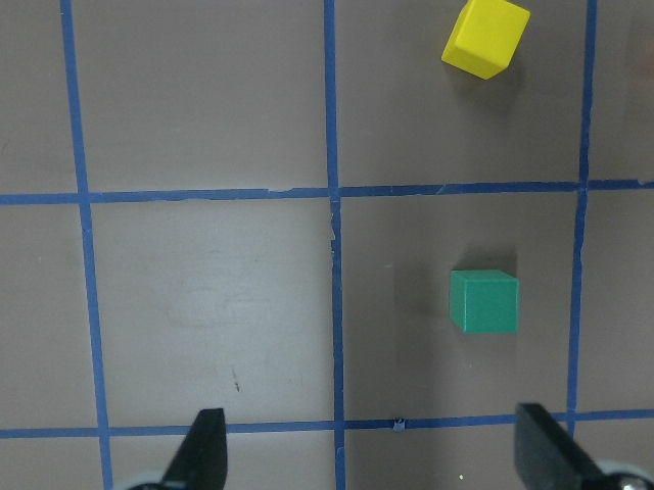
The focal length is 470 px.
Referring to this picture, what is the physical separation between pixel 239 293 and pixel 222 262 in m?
0.035

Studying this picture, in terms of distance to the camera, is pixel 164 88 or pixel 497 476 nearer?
pixel 164 88

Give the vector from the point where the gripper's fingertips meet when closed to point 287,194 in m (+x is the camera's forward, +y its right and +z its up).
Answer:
(0.295, -0.054, 0.106)

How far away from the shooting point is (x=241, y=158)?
0.449 metres

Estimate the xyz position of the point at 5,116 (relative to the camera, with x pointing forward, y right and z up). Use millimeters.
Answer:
(440, -305, 119)

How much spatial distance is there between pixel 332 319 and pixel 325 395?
0.081 meters

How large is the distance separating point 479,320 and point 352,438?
0.613 ft

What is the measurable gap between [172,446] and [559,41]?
0.552m

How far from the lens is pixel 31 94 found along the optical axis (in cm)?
43.8

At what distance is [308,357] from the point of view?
478 mm

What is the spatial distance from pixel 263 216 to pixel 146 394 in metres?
0.218

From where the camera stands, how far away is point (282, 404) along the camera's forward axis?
48.4 cm

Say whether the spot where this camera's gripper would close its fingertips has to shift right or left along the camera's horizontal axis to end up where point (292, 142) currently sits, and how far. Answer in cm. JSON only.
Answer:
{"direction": "left", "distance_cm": 4.9}

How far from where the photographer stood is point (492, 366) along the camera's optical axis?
48.2cm

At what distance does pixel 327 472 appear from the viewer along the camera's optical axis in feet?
1.624

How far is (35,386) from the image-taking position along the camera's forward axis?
1.564 feet

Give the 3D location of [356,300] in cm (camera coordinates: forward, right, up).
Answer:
(47.0, 2.4, -5.6)

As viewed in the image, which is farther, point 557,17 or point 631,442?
point 631,442

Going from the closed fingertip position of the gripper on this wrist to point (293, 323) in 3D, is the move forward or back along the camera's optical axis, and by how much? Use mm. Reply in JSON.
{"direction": "forward", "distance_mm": 312}

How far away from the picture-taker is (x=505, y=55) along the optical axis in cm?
39.2

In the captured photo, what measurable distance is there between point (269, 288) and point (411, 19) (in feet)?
0.940

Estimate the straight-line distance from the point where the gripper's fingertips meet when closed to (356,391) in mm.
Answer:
336

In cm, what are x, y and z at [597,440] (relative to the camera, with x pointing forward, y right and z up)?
(49.5, 28.0, -20.7)

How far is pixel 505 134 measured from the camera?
45.1 cm
